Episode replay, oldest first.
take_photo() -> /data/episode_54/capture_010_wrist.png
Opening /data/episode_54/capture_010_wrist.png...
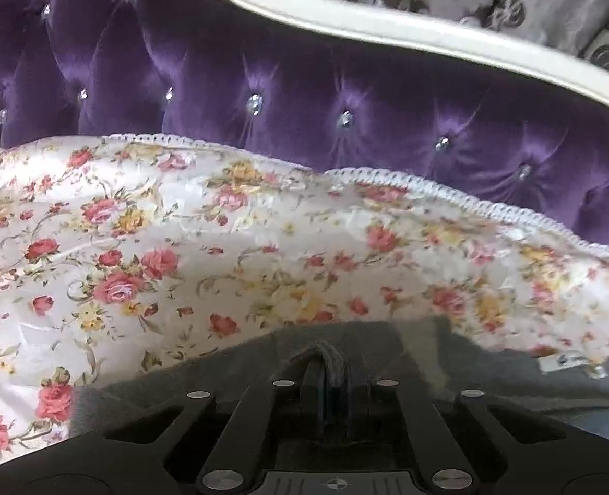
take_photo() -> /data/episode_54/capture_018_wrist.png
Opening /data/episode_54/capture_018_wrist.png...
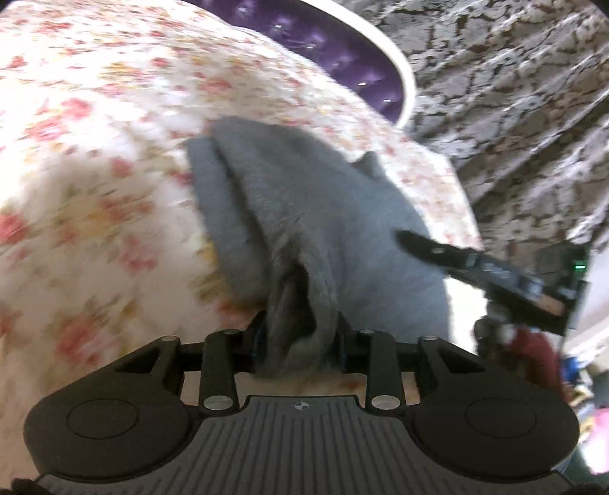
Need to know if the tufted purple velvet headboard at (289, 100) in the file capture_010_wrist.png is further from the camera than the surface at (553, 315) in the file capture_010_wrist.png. Yep
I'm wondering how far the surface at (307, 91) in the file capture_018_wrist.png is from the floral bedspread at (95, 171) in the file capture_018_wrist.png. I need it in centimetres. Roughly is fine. 42 cm
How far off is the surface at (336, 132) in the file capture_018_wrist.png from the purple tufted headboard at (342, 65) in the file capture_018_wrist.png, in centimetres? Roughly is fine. 34 cm
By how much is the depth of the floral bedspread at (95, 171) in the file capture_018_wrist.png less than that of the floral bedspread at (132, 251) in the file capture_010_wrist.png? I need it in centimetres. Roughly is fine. 8 cm
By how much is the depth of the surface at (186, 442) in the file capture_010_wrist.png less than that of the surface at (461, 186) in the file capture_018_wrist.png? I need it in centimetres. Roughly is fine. 80 cm
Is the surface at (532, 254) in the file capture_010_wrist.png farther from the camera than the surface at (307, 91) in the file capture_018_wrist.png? Nope
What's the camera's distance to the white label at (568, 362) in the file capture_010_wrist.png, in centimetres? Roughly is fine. 20 cm
